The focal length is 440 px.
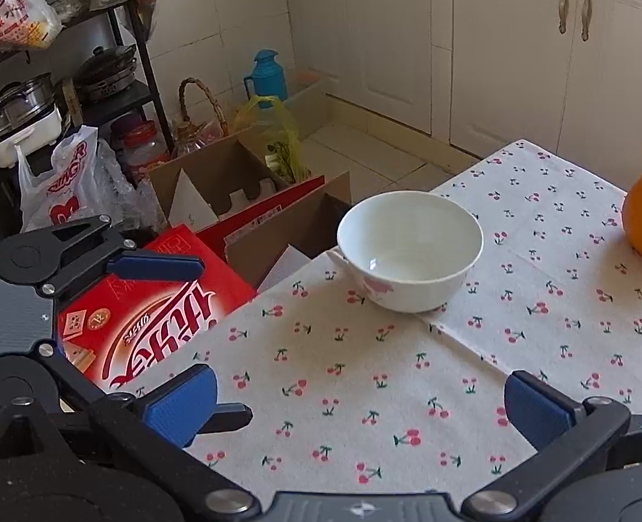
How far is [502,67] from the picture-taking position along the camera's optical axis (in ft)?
3.458

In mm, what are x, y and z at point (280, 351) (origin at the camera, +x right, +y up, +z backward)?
(-31, -68, -333)

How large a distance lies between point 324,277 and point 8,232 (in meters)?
1.228

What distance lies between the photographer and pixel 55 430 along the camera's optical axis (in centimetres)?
7.3

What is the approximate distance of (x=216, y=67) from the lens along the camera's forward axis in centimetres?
163.0

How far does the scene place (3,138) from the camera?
96.7 centimetres

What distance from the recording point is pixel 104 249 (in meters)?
0.233

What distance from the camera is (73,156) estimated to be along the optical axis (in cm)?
98.6

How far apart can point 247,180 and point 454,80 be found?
0.673 metres

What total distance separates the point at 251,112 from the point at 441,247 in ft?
3.569

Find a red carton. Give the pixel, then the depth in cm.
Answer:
(161,312), 56.5 cm

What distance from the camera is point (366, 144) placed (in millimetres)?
1647

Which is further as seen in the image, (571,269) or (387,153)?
(387,153)

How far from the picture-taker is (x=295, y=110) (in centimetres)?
164.6

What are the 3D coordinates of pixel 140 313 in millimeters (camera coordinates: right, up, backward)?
(-245, -69, -571)

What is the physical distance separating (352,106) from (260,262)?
3.501 ft

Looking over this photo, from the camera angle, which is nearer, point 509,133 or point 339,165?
point 509,133

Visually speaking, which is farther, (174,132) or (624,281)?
(174,132)
